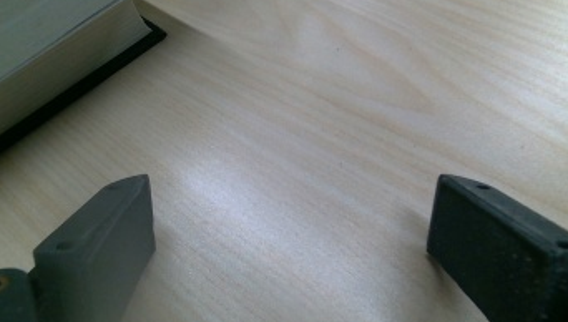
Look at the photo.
[request] What's the range from the camera to the table near (364,100)? Give it in m. Answer in a sentence.
[reply] The camera is separated from the table near (364,100) by 0.132m.
[request] I need to know: is the point at (12,121) nearer the camera than the point at (344,12) is? (yes/no)
[reply] Yes.
[request] What's the depth to the point at (427,286)? Give it in m. Answer in a sentence.
[reply] From the lens, the point at (427,286) is about 0.099m away.
